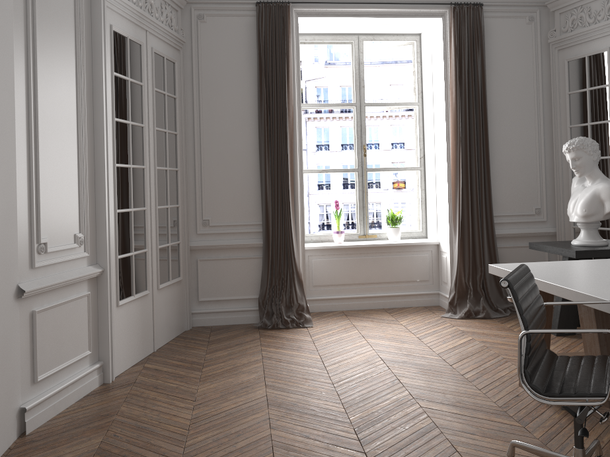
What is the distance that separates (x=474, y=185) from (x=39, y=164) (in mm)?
4039

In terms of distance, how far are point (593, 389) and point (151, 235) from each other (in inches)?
139

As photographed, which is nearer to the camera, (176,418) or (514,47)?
(176,418)

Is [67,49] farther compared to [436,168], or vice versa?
[436,168]

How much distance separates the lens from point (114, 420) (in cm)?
346

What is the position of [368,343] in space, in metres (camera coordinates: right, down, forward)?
(0.52, 0.95, 4.91)

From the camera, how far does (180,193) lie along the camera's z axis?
538cm

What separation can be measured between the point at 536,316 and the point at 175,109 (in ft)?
12.7

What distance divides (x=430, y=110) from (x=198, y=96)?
2506 millimetres

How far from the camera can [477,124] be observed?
580 centimetres

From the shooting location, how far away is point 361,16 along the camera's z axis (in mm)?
5721

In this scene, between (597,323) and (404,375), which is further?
(404,375)

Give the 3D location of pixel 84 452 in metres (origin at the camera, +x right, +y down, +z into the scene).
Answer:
(-1.11, 1.12, 3.06)

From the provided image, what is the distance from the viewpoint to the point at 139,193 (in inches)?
181

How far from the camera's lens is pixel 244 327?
5634mm

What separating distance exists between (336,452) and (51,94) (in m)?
2.62

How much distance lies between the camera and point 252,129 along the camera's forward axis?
5.68 m

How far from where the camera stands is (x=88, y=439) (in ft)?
10.5

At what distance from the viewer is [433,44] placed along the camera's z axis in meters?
6.10

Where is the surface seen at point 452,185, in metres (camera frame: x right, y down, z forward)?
(1.48, -0.43, 5.82)

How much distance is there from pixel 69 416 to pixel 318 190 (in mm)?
6270

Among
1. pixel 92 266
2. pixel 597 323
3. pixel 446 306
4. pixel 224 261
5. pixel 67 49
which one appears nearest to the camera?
pixel 597 323

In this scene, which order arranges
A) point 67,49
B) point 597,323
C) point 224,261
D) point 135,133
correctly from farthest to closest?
point 224,261, point 135,133, point 67,49, point 597,323
